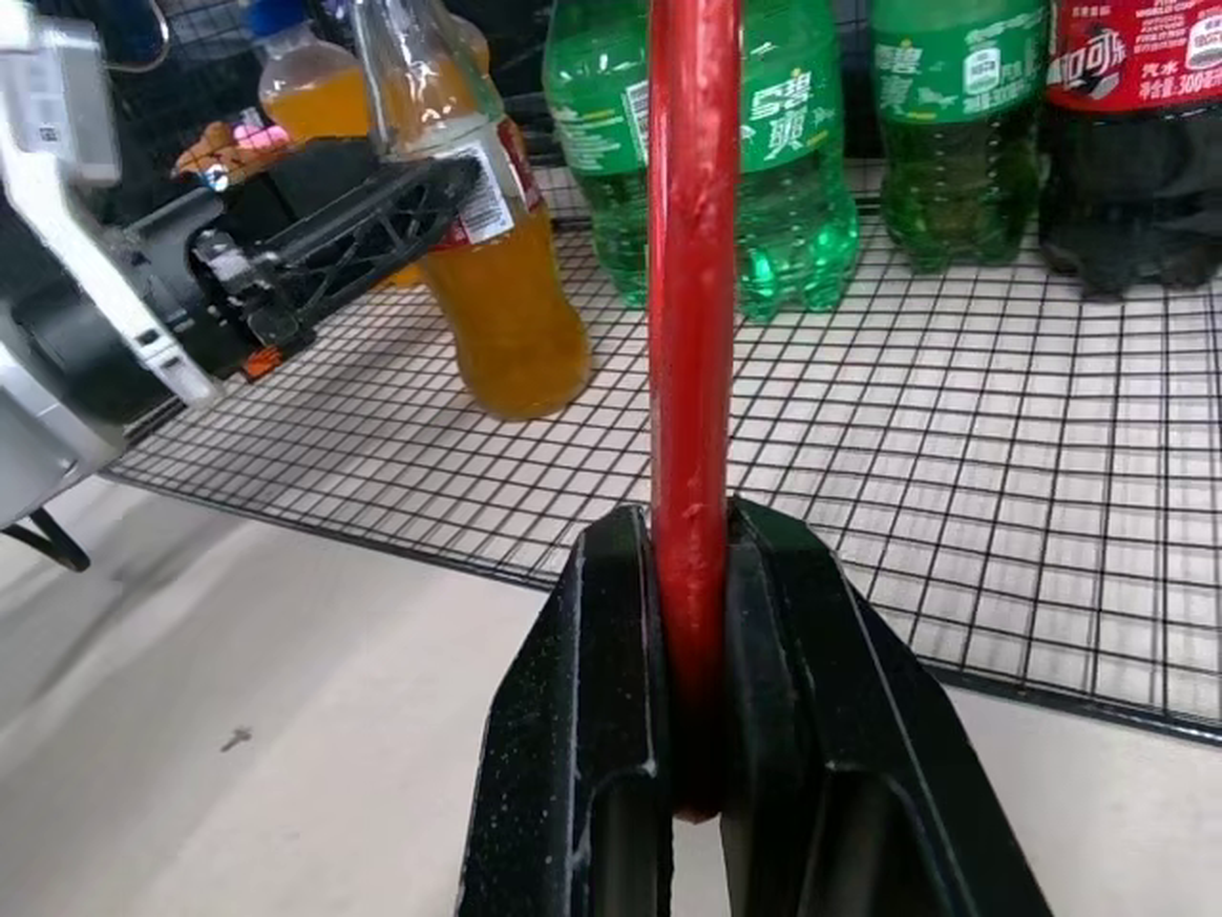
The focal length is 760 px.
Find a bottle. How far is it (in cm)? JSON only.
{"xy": [957, 62], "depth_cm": 24.8}
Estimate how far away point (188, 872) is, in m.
0.187
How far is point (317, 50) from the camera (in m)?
0.388
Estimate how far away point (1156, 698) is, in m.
0.157
